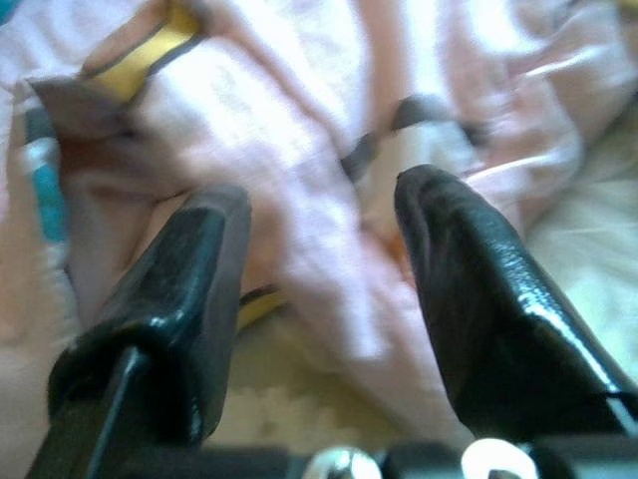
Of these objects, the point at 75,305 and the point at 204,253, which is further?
the point at 75,305

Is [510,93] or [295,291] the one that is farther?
[510,93]

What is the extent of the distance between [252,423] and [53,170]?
0.432ft

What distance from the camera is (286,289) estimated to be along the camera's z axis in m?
0.141

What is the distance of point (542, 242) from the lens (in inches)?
7.17

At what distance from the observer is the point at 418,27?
0.161m

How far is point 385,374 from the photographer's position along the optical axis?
141 mm

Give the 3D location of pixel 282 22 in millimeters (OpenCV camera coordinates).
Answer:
(-12, -80, 147)

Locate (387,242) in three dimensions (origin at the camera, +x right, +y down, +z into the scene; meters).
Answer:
(0.026, 0.002, 0.145)

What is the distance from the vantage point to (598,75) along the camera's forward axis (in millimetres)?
165

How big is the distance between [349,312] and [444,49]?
113 mm

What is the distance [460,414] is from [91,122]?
14.8cm

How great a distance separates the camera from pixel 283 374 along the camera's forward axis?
17.5 centimetres

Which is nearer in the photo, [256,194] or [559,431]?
[559,431]

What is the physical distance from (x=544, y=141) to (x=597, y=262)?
62 millimetres

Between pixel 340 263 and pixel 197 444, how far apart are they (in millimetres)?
77

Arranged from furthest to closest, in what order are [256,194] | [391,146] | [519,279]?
1. [391,146]
2. [256,194]
3. [519,279]

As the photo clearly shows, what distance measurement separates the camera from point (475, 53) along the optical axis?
0.538 ft

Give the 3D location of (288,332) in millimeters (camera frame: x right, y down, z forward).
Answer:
(-11, 41, 172)

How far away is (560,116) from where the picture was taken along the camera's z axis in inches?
6.47

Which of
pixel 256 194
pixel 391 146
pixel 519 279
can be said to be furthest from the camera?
pixel 391 146

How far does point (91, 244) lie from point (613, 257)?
0.723 feet

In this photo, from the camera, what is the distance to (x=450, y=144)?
153mm
